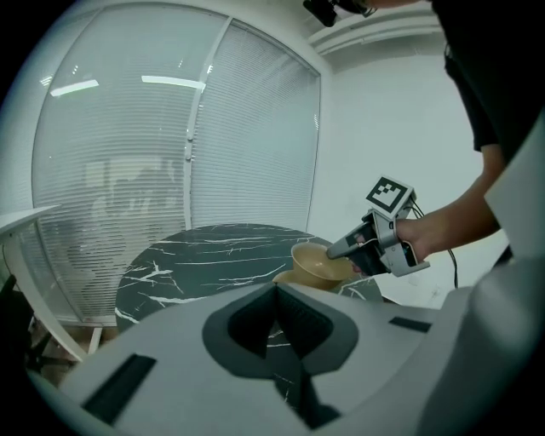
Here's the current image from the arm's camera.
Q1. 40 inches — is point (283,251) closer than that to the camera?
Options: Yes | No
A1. Yes

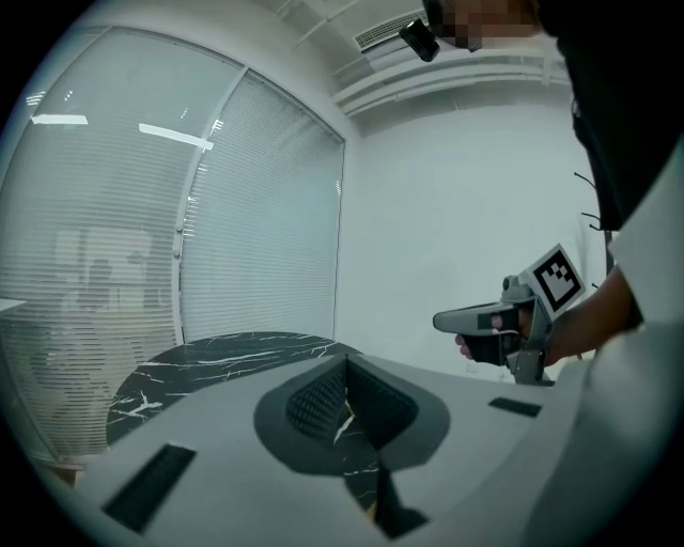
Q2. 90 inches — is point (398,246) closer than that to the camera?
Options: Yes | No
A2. Yes

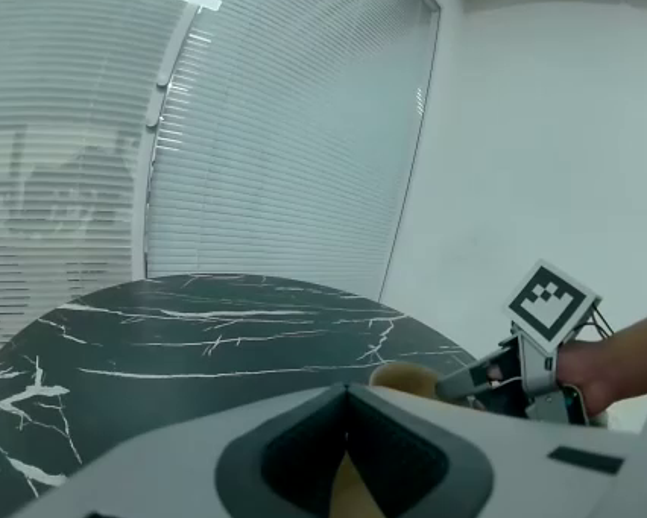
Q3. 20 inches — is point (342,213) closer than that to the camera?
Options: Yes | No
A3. No

